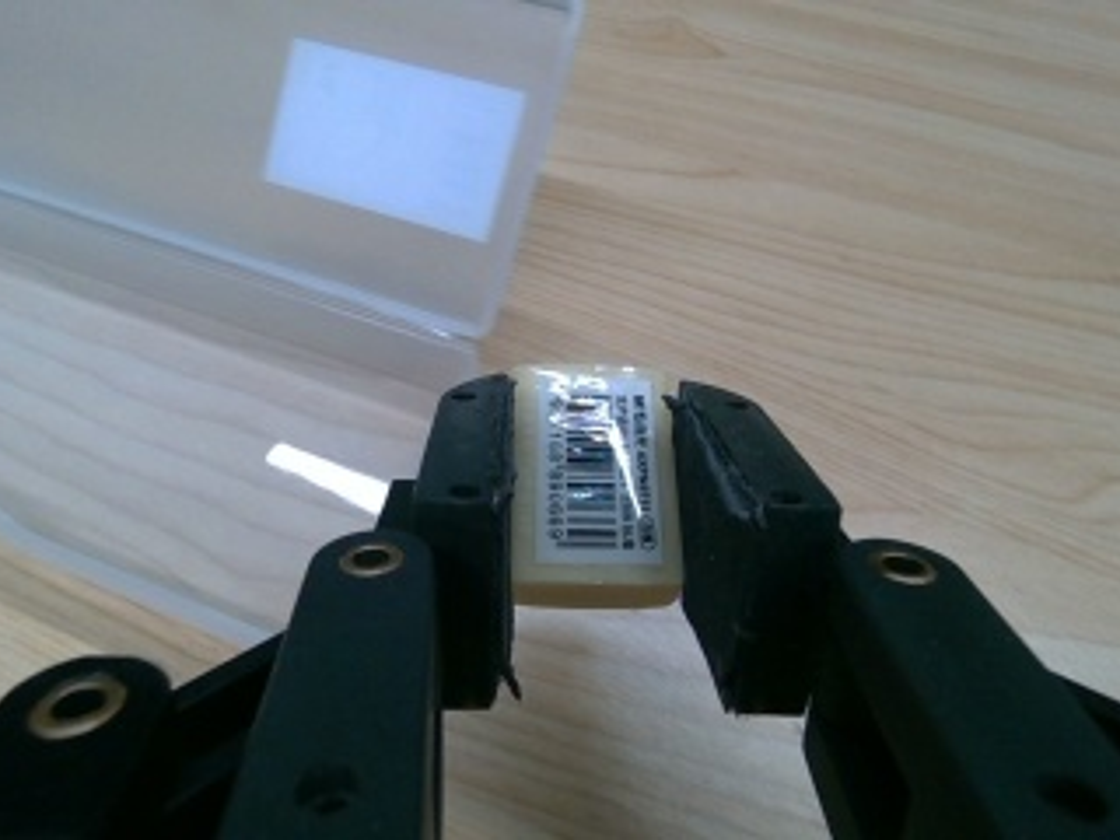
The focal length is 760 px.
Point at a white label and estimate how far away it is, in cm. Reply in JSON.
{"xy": [393, 134], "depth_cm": 16.2}
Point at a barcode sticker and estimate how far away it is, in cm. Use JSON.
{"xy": [596, 484], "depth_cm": 9.7}
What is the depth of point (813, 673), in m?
0.08
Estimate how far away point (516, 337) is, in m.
0.19
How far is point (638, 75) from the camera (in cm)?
25.1
